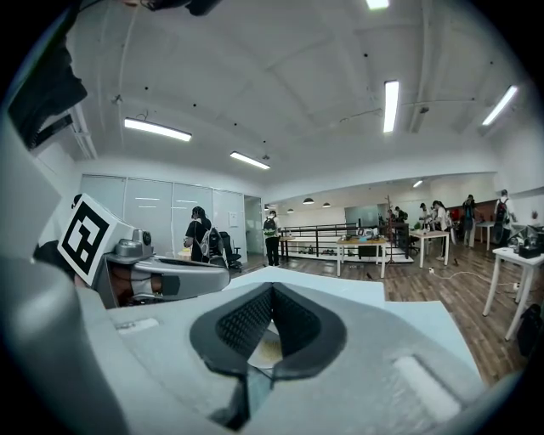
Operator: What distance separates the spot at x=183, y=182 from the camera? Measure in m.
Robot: 2.762 m
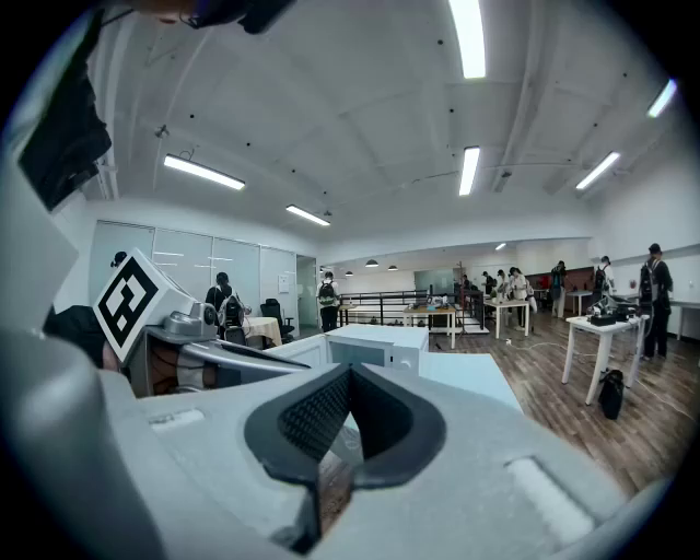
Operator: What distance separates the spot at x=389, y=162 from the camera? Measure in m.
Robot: 2.745 m
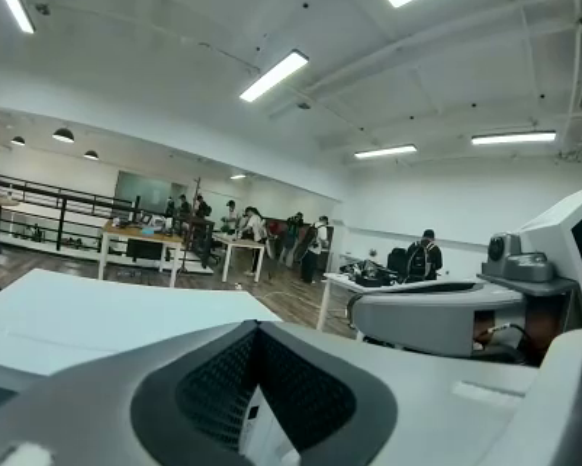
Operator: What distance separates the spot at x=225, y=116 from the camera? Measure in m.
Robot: 3.543 m
